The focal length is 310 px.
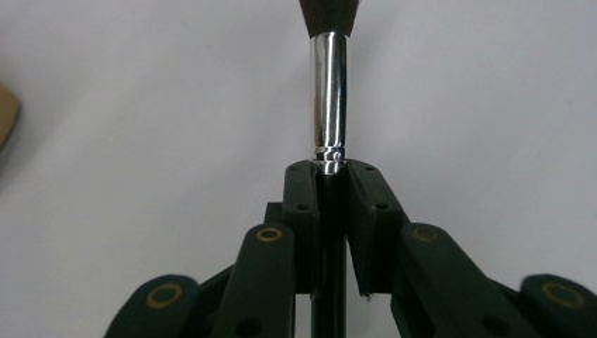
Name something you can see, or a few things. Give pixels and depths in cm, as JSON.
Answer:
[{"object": "brush", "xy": [328, 99], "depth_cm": 8.9}]

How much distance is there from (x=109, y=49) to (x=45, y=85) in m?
0.036

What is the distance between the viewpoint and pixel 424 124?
141 mm

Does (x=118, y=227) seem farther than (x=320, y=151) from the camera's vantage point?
Yes

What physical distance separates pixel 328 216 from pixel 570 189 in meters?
0.120

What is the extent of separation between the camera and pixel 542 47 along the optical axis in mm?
143

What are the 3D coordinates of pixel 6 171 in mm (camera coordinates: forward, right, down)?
(145, -140, 1)

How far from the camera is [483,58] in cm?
14.4

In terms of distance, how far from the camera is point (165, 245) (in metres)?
0.138

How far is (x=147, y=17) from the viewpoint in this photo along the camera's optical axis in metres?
0.153

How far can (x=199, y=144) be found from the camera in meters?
0.143

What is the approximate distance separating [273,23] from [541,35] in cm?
12.8

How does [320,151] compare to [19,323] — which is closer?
[320,151]

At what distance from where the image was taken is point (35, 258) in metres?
0.139

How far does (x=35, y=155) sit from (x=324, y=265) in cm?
15.0

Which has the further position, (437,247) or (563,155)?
(563,155)

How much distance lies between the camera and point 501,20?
146 mm

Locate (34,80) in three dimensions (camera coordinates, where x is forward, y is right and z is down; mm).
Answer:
(151, -132, -44)
